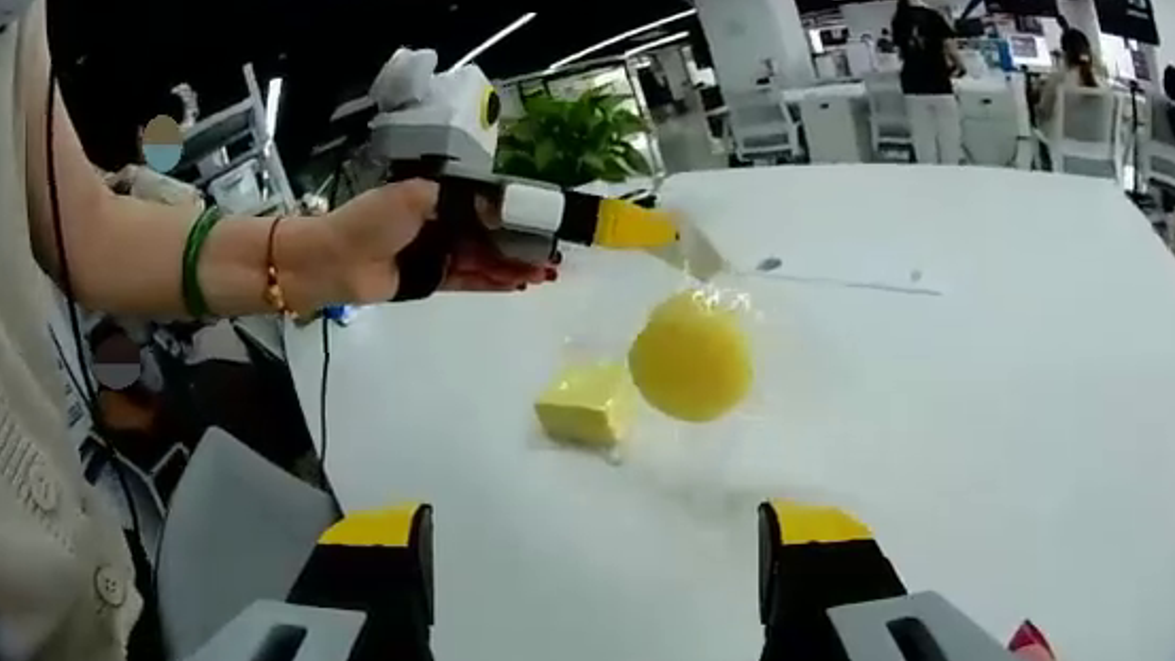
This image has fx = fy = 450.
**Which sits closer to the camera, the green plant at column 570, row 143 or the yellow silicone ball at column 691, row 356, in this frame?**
the yellow silicone ball

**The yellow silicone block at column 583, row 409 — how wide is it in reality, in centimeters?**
9.1cm

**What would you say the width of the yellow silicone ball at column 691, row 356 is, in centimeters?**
6.8cm

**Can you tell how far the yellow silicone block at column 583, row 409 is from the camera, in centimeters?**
38.7cm

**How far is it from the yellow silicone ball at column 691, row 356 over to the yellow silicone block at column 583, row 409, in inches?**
6.6in

